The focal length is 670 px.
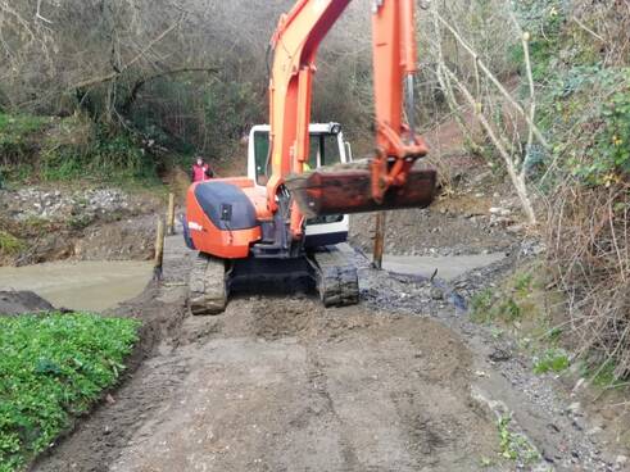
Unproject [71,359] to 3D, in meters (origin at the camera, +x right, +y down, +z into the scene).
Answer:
(-2.10, 1.07, 5.65)

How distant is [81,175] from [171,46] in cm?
485

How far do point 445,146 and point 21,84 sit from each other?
1225 cm

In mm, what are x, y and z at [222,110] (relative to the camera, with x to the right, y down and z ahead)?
(-3334, -4509, 23915)

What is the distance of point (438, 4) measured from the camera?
1355cm

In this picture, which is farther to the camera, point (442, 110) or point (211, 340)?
point (442, 110)

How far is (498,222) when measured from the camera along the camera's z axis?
16.1m

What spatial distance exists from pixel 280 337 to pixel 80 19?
12598 mm

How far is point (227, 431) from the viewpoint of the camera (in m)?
4.91

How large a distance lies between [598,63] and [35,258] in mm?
13050

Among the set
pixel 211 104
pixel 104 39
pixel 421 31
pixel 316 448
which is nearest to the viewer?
pixel 316 448

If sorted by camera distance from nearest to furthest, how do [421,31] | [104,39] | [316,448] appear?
1. [316,448]
2. [421,31]
3. [104,39]

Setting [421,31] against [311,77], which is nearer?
[311,77]

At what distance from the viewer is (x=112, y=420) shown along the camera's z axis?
5301 millimetres

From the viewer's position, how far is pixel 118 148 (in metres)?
20.9

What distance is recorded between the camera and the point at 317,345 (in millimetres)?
6981

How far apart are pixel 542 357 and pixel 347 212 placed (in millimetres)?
2880

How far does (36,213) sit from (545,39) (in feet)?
43.1

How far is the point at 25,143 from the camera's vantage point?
1941 cm

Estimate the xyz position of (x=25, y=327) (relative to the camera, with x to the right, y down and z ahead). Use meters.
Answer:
(-2.81, 0.89, 6.33)

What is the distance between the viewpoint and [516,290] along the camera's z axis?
7.84 meters

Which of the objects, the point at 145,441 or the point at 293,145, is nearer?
the point at 145,441

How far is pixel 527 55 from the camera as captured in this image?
33.5 feet
